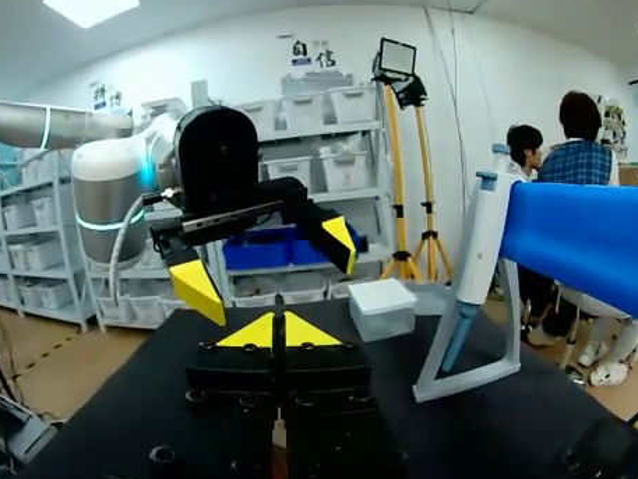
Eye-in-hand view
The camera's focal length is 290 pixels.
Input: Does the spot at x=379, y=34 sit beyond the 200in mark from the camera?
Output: no
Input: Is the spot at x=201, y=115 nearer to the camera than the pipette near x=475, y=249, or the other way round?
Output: The nearer one is the spot at x=201, y=115.
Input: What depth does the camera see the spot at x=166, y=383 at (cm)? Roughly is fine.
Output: About 38cm from the camera.
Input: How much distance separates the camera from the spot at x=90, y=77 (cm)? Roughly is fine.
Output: It's about 198cm away.
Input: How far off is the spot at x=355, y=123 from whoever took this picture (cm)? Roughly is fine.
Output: Depth: 173cm.
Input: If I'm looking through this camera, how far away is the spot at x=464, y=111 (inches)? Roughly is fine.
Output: I'd say 89in.
